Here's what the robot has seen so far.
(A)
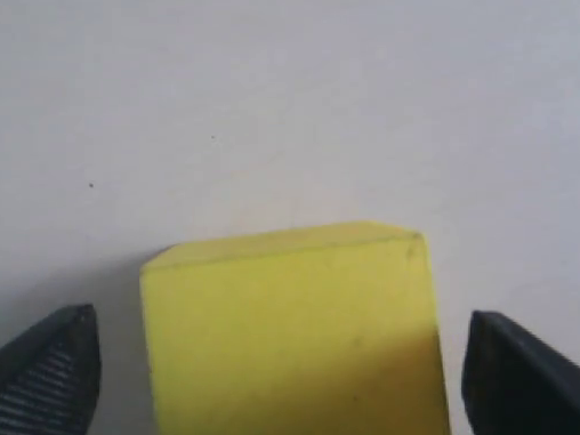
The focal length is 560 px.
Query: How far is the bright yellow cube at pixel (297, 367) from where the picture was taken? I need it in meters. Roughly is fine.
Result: about 0.11 m
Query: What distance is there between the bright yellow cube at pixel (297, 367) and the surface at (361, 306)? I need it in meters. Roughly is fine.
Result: about 0.02 m
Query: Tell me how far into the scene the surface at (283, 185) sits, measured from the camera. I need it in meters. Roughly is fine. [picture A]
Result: about 0.18 m
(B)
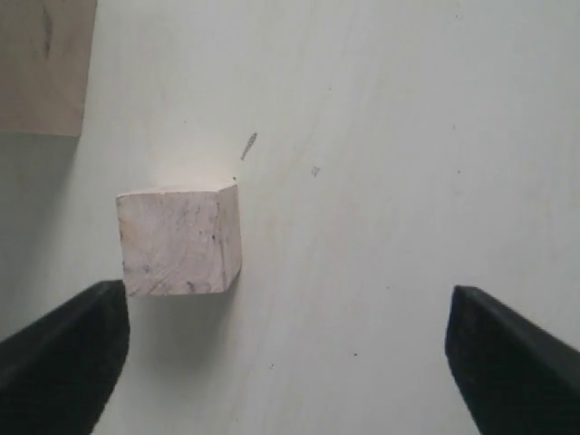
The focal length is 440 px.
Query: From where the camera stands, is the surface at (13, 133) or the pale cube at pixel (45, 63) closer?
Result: the pale cube at pixel (45, 63)
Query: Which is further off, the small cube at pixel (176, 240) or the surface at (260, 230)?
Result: the surface at (260, 230)
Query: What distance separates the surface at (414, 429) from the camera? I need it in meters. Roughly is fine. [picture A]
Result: about 0.11 m
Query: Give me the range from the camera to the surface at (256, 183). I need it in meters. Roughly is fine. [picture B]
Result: about 0.20 m
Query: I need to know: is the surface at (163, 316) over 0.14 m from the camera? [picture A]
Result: nope
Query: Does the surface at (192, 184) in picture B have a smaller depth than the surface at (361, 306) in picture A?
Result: nope
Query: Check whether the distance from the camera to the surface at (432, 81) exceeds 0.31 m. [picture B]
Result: nope
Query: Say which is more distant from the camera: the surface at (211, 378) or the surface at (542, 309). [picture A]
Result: the surface at (542, 309)
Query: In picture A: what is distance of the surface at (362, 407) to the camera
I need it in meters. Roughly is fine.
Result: about 0.11 m
